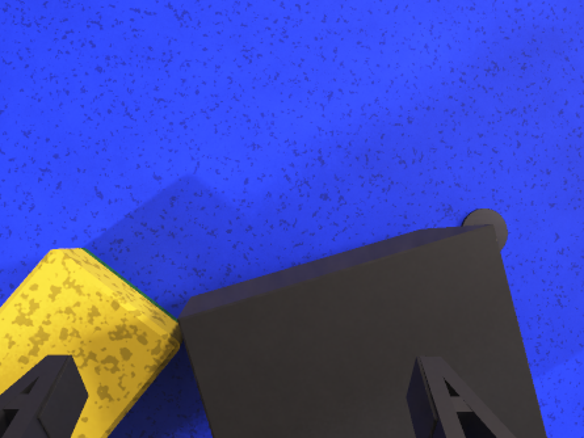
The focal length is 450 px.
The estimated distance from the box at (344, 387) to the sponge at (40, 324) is 113 mm.
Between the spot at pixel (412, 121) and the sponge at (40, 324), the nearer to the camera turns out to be the sponge at (40, 324).
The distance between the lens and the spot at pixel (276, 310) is 149 mm.
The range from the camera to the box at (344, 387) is 151 mm.
